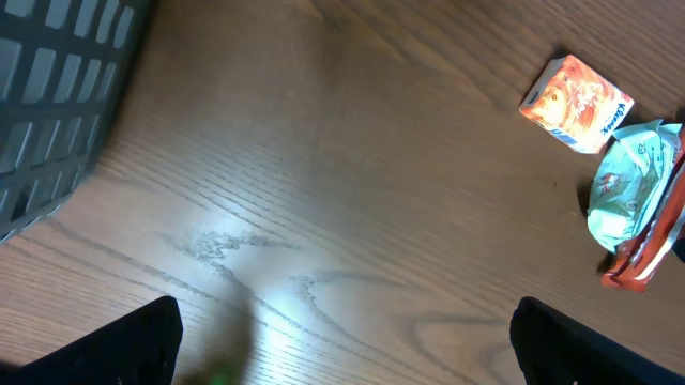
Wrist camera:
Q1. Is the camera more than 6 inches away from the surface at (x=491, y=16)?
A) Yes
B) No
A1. A)

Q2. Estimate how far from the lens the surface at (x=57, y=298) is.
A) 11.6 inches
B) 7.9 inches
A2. A)

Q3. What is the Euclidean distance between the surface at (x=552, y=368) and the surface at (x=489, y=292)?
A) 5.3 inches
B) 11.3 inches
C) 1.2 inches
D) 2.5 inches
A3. B)

